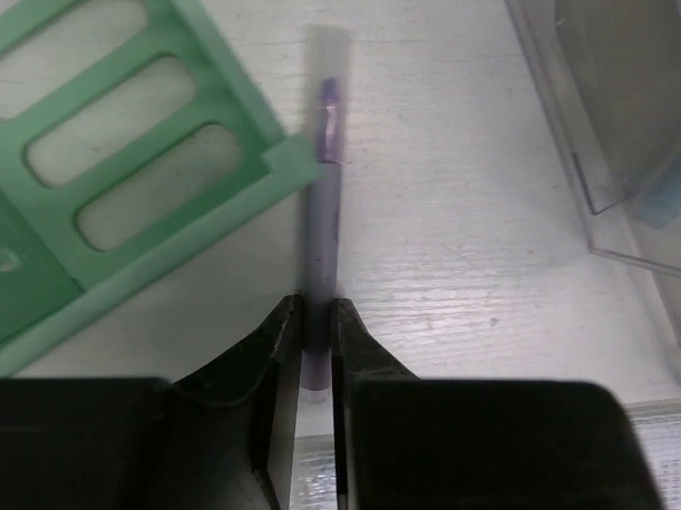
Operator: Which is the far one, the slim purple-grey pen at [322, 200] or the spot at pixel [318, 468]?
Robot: the spot at pixel [318, 468]
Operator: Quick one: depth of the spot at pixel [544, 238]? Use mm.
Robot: 156mm
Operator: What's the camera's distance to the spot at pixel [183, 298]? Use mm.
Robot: 147mm
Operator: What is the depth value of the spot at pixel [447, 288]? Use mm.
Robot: 155mm
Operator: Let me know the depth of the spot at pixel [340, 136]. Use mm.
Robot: 141mm
